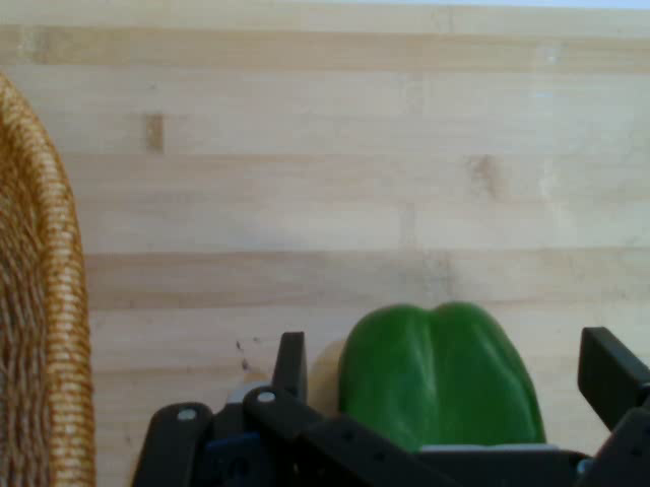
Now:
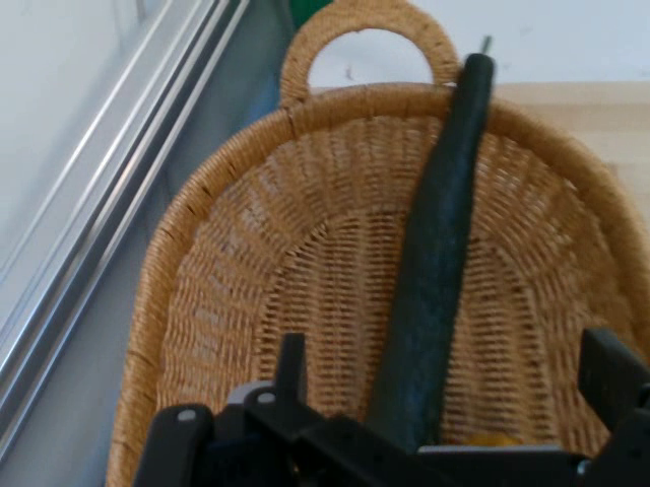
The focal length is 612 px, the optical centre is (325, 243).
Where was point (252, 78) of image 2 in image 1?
out of view
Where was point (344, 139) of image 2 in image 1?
out of view
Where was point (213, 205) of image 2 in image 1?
out of view
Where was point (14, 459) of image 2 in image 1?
out of view
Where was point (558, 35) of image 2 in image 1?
out of view
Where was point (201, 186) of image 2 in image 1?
out of view
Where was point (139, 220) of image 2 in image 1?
out of view
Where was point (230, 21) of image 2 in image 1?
out of view
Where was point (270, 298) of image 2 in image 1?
out of view
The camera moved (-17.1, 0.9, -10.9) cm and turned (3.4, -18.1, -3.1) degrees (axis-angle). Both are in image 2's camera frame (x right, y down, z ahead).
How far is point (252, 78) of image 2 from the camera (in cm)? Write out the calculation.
In image 1: out of view, so can't triangulate
Estimated depth ≈ 76.4 cm
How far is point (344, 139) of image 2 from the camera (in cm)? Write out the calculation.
In image 1: out of view, so can't triangulate
Estimated depth ≈ 38.9 cm
